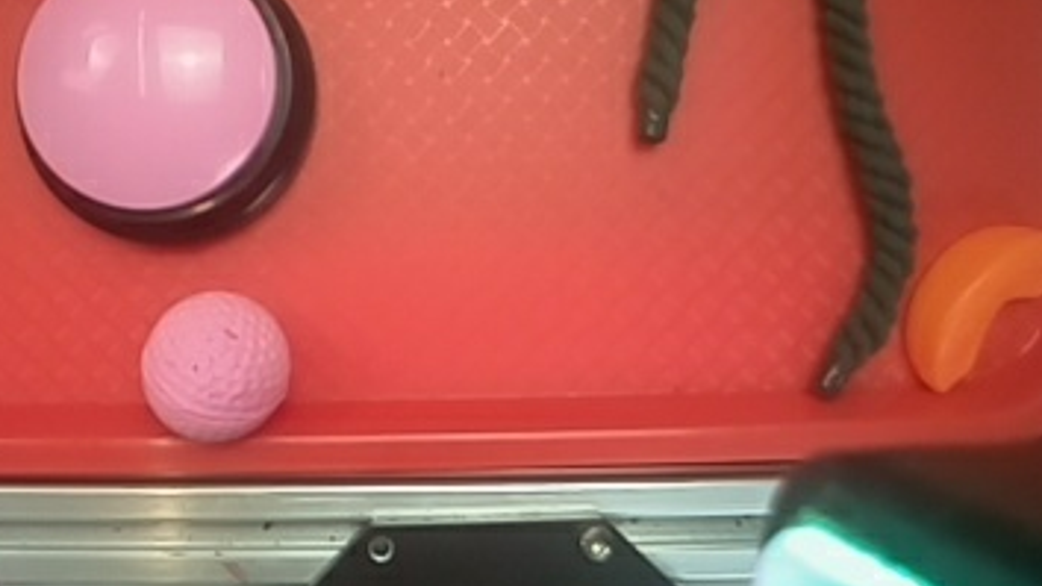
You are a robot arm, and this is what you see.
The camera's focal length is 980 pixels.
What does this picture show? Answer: A red tray holds a pink dome on a dark base, a pink textured ball, dark rope and a curved orange object, with a metal rail and part of a dark device with a green glow below.
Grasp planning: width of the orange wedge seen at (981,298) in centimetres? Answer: ~2.5 centimetres.
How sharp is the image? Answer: Somewhat soft and slightly blurry.
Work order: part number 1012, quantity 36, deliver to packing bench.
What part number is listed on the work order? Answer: The part number listed is 1012.
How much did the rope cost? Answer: I can't tell the rope's price from a photo.
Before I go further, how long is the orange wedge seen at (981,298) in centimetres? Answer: ~5.8 centimetres.
